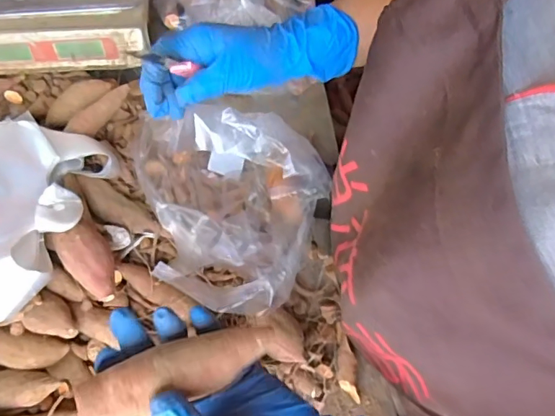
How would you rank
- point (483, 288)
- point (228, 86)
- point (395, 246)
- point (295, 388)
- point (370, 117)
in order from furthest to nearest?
1. point (295, 388)
2. point (228, 86)
3. point (370, 117)
4. point (395, 246)
5. point (483, 288)

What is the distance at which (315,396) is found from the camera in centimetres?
46.3

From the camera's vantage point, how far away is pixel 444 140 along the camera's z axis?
243 millimetres

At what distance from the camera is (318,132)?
57.6cm

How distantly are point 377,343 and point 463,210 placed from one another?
0.487 ft

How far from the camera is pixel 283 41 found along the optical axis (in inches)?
14.24

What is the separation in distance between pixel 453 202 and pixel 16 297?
0.356 m

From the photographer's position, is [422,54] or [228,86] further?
[228,86]

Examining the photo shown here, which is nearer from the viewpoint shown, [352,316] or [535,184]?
[535,184]

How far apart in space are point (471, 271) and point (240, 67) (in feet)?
0.719

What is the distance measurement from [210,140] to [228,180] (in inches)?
3.63

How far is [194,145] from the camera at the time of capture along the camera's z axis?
44.7cm

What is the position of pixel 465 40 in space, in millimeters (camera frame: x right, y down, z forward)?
(90, -82, 233)

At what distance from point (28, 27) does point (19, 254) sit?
0.281 metres

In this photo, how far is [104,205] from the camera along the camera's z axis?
48.3 centimetres

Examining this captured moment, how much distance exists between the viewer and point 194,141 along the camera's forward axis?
0.446 metres

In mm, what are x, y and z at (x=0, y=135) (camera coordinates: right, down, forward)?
(-296, -78, 488)

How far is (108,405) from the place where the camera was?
280 mm

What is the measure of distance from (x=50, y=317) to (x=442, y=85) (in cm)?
37.6

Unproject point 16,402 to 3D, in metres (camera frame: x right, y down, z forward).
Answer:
(-0.221, 0.163, 0.403)

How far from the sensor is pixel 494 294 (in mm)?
216

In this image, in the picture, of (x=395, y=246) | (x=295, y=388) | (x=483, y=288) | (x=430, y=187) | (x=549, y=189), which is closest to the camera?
(x=549, y=189)

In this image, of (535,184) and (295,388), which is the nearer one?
(535,184)
